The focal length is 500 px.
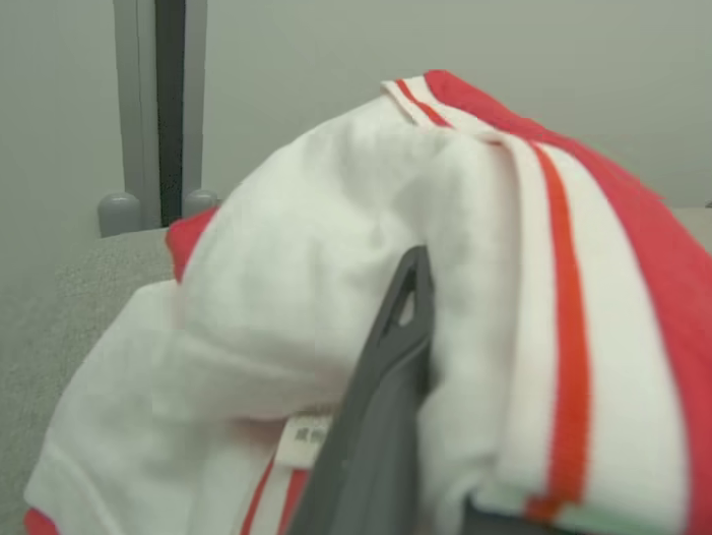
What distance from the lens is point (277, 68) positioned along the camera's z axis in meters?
0.534

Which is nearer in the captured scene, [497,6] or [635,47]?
[497,6]

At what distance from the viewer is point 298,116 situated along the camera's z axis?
1.879 ft

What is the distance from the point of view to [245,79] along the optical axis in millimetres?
531

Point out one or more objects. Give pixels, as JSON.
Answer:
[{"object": "clothing", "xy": [606, 331]}]

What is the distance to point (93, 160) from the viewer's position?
0.525 metres

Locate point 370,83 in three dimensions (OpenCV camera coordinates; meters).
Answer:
(0.015, -0.214, 0.576)

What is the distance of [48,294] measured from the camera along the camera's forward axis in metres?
0.290

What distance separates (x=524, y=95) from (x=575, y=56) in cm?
9.5

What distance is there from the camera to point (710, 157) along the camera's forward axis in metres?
0.917

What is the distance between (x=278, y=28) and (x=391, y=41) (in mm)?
127

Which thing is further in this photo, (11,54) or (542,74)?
(542,74)

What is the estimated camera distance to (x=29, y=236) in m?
0.546

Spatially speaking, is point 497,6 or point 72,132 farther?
point 497,6

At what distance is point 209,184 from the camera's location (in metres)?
0.586

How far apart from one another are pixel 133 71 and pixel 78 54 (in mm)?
45

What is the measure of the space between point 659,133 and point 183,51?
77.8 centimetres

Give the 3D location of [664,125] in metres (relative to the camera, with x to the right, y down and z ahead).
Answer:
(0.551, -0.254, 0.807)
